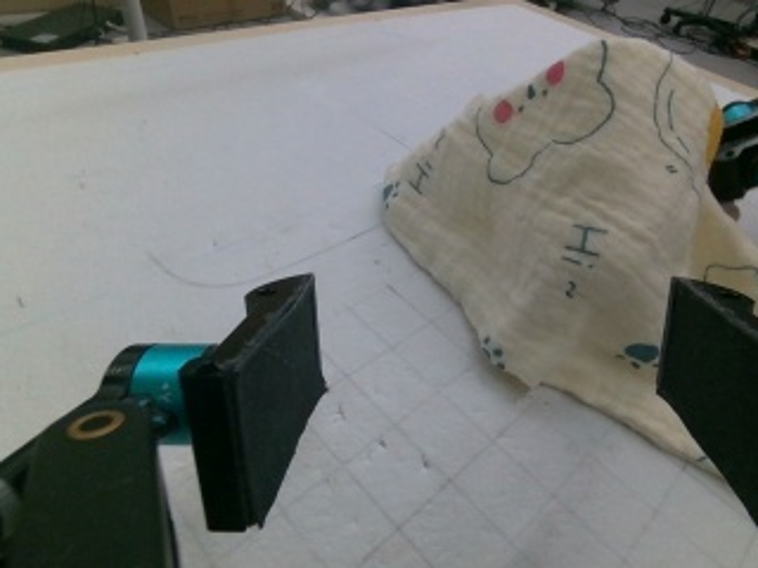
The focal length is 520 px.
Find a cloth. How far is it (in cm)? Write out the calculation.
Location: (553, 209)
Endpoints: (489, 358), (706, 190)
Span in pixels = sqrt((706 - 489)^2 + (358 - 190)^2) = 274 px
Actual span ≈ 9.3 cm
Depth = focal length * actual span / span in pixels = 520 * 9.3 / 274 = 17.6 cm
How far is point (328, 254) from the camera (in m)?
0.213
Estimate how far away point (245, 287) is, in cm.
19.2
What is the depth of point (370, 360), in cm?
17.6
